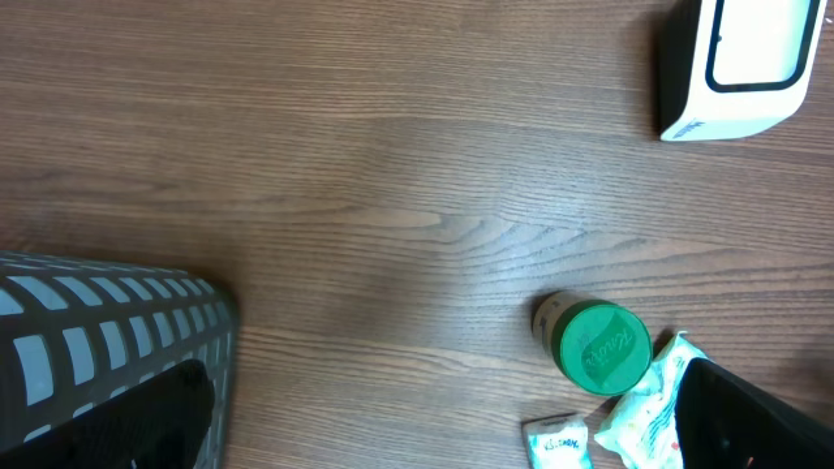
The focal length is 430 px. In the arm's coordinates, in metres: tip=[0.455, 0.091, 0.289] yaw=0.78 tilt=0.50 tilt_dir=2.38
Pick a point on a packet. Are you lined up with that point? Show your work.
Packet: pixel (554, 434)
Going straight down, the gripper lands at: (421, 286)
Error right in the image ≈ 0.112 m
Error up in the image ≈ -0.121 m
Image right, in the arm's axes = (cos(yaw), sin(yaw)) = (cos(0.78), sin(0.78)) = (0.711, 0.703)
Image up, in the arm's axes = (-sin(yaw), cos(yaw)) = (-0.703, 0.711)
Move = error right · image right + error up · image up = 0.112 · (0.711, 0.703) + (-0.121) · (-0.703, 0.711) = (0.165, -0.007) m
New position = tip + move = (0.455, 0.091) + (0.165, -0.007) = (0.620, 0.084) m
Length of the move = √(0.165² + (-0.007)²) = 0.165 m
Lined up (within 0.02 m)? 0.165 ≥ 0.02, so no
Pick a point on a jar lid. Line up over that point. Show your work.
Jar lid: pixel (603, 357)
Going straight down, the gripper lands at: (421, 286)
Error right in the image ≈ 0.130 m
Error up in the image ≈ -0.042 m
Image right, in the arm's axes = (cos(yaw), sin(yaw)) = (cos(0.78), sin(0.78)) = (0.711, 0.703)
Image up, in the arm's axes = (-sin(yaw), cos(yaw)) = (-0.703, 0.711)
Move = error right · image right + error up · image up = 0.130 · (0.711, 0.703) + (-0.042) · (-0.703, 0.711) = (0.122, 0.062) m
New position = tip + move = (0.455, 0.091) + (0.122, 0.062) = (0.577, 0.153) m
Length of the move = √(0.122² + 0.062²) = 0.137 m
Lined up to begin with (within 0.02 m)? 0.137 ≥ 0.02, so no
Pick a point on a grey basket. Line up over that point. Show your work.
Grey basket: pixel (106, 321)
Going straight down, the gripper lands at: (421, 286)
Error right in the image ≈ -0.150 m
Error up in the image ≈ -0.005 m
Image right, in the arm's axes = (cos(yaw), sin(yaw)) = (cos(0.78), sin(0.78)) = (0.711, 0.703)
Image up, in the arm's axes = (-sin(yaw), cos(yaw)) = (-0.703, 0.711)
Move = error right · image right + error up · image up = -0.150 · (0.711, 0.703) + (-0.005) · (-0.703, 0.711) = (-0.103, -0.109) m
New position = tip + move = (0.455, 0.091) + (-0.103, -0.109) = (0.352, -0.018) m
Length of the move = √((-0.103)² + (-0.109)²) = 0.150 m
Lined up to begin with (within 0.02 m)? 0.150 ≥ 0.02, so no
